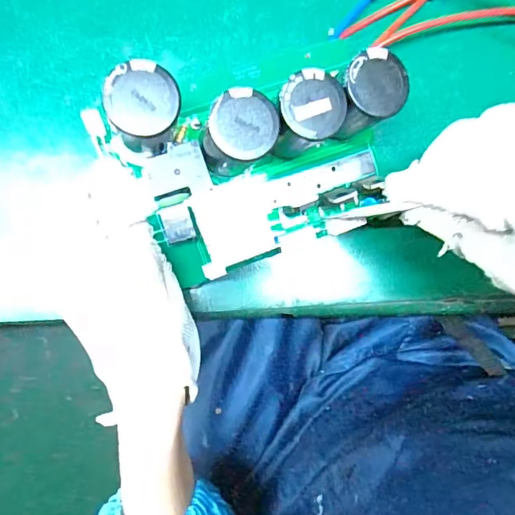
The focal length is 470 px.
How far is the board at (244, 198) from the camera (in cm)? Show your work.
Edge pixels: (81, 112), (400, 110)
Actual size ≈ 16.9 cm
Size in pixels = √((400 − 81)² + (112 − 110)²) = 319 px
Distance from the camera = focal length × actual size ÷ size in pixels = 470 × 16.9 ÷ 319 = 24.9 cm
